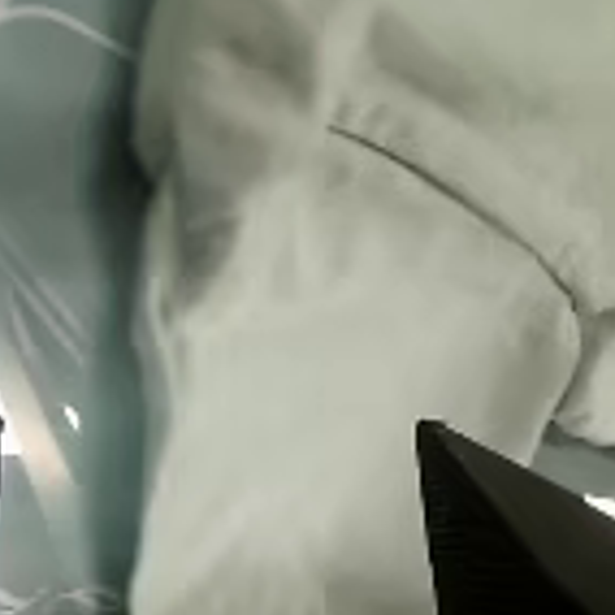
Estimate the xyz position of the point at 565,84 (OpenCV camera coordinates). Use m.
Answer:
(0.061, -0.054, 0.254)

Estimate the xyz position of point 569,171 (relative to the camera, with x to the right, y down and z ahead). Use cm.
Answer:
(6.9, -3.6, 28.0)

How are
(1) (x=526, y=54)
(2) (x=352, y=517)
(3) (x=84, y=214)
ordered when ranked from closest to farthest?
(3) (x=84, y=214), (1) (x=526, y=54), (2) (x=352, y=517)

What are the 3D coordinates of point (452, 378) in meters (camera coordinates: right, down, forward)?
(0.042, 0.021, 0.306)

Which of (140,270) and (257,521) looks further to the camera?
(257,521)

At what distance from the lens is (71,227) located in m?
0.18

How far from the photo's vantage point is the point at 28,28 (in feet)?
0.51

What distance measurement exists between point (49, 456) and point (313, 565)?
0.419 feet

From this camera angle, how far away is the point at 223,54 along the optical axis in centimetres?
18.1

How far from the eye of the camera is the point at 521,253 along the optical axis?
288 millimetres

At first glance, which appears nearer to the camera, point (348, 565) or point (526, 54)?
point (526, 54)

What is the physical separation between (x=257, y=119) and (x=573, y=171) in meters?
0.12

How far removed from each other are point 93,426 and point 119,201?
54 millimetres

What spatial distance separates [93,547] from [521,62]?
0.486 ft

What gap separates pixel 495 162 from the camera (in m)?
0.26

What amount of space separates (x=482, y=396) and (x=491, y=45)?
0.13 metres

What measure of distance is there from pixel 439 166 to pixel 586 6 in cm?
4.9

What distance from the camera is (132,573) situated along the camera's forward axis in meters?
0.26

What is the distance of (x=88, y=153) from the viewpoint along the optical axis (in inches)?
6.93

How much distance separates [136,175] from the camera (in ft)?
0.61

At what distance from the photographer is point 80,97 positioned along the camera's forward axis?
0.17 meters

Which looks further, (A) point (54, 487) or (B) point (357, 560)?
(B) point (357, 560)

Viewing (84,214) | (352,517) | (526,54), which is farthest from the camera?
(352,517)
